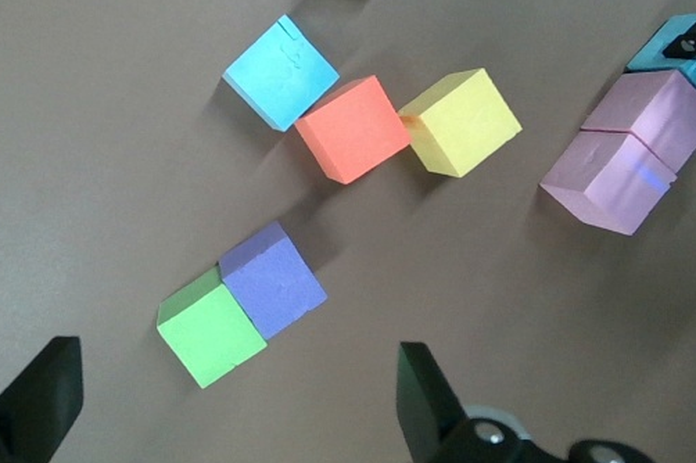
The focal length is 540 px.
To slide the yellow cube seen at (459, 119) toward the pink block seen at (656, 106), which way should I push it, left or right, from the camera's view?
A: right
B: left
A
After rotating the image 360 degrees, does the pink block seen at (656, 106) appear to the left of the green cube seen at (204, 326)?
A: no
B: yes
A
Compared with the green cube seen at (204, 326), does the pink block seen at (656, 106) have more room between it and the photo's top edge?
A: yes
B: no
B
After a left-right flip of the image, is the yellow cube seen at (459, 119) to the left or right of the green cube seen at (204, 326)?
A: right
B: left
B
